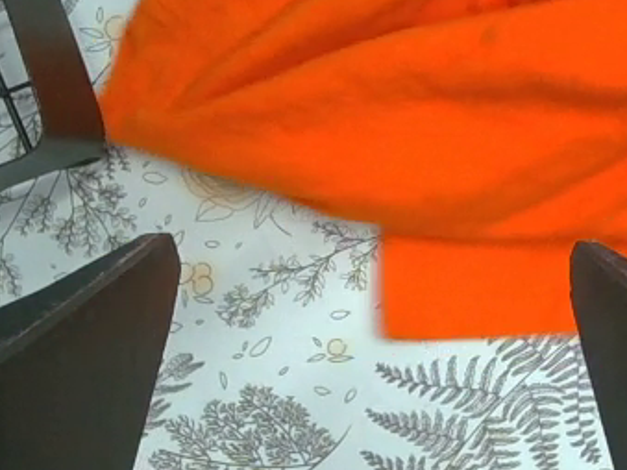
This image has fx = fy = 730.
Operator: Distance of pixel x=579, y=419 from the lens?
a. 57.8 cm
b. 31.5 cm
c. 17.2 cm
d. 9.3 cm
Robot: b
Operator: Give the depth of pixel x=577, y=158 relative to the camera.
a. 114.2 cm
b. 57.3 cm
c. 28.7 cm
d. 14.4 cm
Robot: c
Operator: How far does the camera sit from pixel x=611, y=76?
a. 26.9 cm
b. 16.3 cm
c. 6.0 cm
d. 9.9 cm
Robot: a
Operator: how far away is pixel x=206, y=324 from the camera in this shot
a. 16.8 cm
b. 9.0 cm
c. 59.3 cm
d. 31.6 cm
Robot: d
